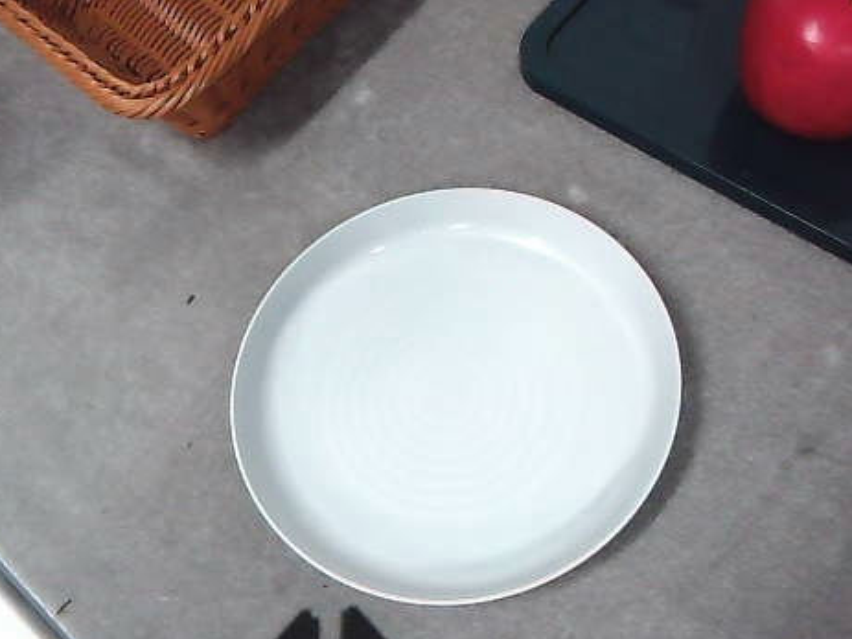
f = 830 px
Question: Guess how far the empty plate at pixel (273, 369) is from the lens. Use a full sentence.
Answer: From the viewpoint of this photo, the empty plate at pixel (273, 369) is 38 centimeters away.

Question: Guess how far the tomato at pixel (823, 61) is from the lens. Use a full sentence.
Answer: From the viewpoint of this photo, the tomato at pixel (823, 61) is 30 centimeters away.

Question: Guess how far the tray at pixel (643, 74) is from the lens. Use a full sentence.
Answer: From the viewpoint of this photo, the tray at pixel (643, 74) is 39 centimeters away.

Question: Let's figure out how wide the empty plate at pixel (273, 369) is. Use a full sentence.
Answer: The empty plate at pixel (273, 369) measures 19 centimeters across.

